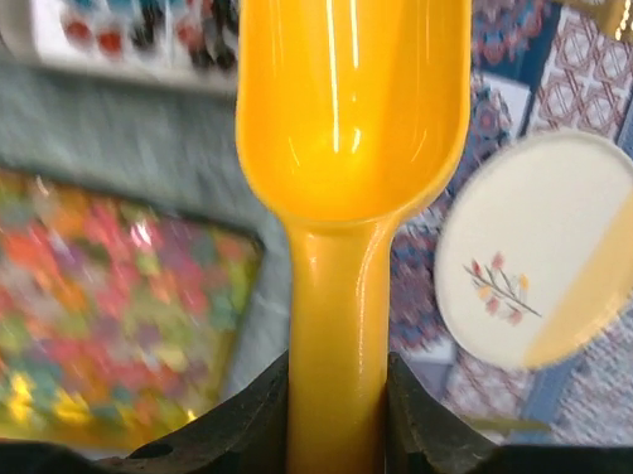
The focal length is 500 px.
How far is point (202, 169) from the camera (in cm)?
33.3
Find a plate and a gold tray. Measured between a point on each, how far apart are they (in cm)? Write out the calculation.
Plate: pixel (541, 251), depth: about 42.1 cm
Gold tray: pixel (98, 303), depth: about 33.5 cm
Gap in the image plane: about 33.5 cm
Depth gap = 42.1 - 33.5 = 8.6 cm
Total distance = sqrt(gap in the image plane^2 + depth gap^2) = sqrt(33.5^2 + 8.6^2) = 34.6 cm
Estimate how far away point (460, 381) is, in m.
0.45
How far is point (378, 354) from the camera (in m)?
0.11
